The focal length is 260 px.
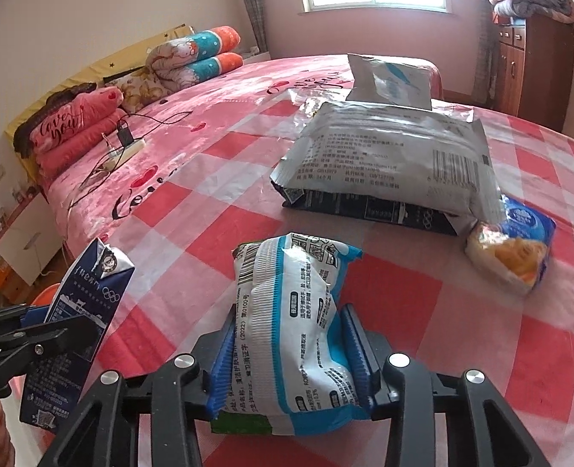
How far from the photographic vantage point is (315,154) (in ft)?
0.52

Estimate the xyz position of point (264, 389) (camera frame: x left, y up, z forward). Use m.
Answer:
(0.009, -0.056, 0.083)

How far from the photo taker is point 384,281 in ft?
0.45

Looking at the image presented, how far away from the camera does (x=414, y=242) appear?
0.496 feet

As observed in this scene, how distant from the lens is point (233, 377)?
0.291ft

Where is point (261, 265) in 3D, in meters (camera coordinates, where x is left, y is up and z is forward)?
(0.011, -0.014, 0.110)

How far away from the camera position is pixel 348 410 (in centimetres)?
8.0

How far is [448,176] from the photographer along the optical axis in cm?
12.4

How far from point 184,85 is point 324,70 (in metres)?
1.07

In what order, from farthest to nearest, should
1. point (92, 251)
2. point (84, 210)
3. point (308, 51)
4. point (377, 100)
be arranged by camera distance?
1. point (308, 51)
2. point (84, 210)
3. point (377, 100)
4. point (92, 251)

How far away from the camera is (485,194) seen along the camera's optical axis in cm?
11.7

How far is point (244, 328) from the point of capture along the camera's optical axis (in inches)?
3.69

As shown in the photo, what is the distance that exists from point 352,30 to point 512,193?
2.62 m

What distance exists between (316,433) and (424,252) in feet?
0.39

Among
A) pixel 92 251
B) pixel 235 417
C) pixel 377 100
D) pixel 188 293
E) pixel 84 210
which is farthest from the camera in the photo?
pixel 84 210

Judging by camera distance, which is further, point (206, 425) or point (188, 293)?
point (188, 293)

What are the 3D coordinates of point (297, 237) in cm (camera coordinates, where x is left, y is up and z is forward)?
(-0.5, -0.2, 12.0)

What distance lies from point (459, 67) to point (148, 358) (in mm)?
2654

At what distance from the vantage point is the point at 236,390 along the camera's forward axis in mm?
87

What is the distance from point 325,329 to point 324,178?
0.281ft

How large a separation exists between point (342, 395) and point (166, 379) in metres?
0.06

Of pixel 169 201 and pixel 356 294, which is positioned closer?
pixel 356 294

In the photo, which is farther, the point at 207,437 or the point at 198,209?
the point at 198,209
